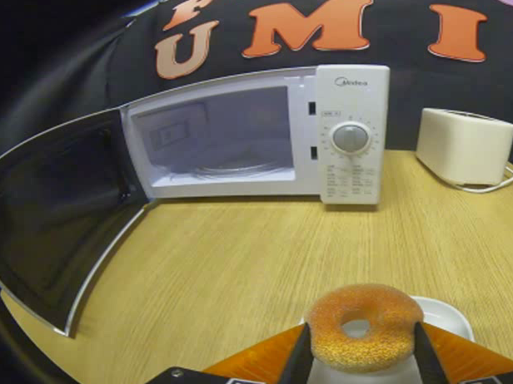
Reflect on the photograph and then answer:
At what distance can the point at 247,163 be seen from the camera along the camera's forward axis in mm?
455

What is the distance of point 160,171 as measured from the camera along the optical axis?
485mm

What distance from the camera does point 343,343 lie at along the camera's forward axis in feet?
0.363

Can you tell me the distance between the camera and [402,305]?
121mm

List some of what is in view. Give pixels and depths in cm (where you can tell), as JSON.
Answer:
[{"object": "white microwave", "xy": [258, 137], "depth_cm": 41.8}, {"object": "sugared golden doughnut", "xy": [364, 326]}, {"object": "wooden table", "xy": [291, 257], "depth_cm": 27.7}, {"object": "cream toaster", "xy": [465, 146], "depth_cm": 32.5}]

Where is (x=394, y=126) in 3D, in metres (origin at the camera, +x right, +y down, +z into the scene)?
(0.368, -0.226, 0.679)

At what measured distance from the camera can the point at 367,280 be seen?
22.2 centimetres

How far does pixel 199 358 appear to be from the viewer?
0.184 metres

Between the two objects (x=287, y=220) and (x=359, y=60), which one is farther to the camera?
(x=359, y=60)

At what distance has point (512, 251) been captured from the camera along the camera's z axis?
0.196 meters

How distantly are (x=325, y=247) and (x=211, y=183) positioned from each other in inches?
8.91

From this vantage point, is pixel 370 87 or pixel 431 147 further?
pixel 431 147

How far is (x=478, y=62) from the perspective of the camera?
473 mm

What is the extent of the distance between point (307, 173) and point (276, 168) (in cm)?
7.7

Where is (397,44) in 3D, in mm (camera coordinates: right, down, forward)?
(306, -474, 559)

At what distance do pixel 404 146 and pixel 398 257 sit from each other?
1.905 ft

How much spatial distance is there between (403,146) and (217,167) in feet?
1.765
